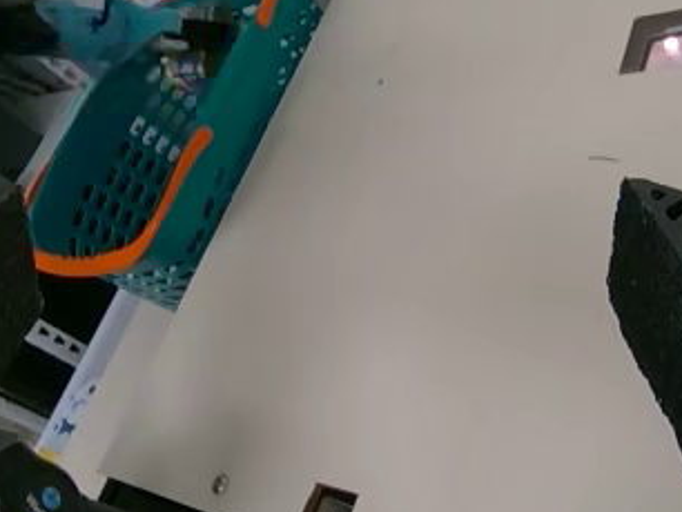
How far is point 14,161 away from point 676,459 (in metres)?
1.215

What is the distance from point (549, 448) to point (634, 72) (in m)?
0.263

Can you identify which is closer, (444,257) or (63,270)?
(444,257)

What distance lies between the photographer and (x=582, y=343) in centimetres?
49.8

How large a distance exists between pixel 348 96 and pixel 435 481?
0.386 metres

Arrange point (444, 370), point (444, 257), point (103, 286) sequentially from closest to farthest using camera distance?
point (444, 370), point (444, 257), point (103, 286)

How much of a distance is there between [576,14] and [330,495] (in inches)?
15.29

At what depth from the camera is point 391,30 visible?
79.5cm

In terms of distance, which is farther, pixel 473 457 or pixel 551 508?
pixel 473 457

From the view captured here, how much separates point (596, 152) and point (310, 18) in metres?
0.433

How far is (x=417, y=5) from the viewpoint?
784 millimetres

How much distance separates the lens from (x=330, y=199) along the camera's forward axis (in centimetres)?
72.0

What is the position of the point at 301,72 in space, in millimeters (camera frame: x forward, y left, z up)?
(857, 38, 181)

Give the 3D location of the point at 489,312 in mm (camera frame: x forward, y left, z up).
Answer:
(552, -94, -36)

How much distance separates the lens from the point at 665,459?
0.433 meters

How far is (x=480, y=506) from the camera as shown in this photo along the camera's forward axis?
486 mm

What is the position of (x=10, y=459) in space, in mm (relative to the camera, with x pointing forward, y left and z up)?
(538, 198, -122)

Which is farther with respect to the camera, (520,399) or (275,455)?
(275,455)

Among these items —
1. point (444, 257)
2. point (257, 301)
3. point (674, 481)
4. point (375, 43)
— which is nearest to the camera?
point (674, 481)

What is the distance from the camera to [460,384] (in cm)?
53.9

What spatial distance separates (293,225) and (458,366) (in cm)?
23.9

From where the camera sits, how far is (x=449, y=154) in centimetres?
65.3

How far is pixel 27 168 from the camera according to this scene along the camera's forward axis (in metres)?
1.391
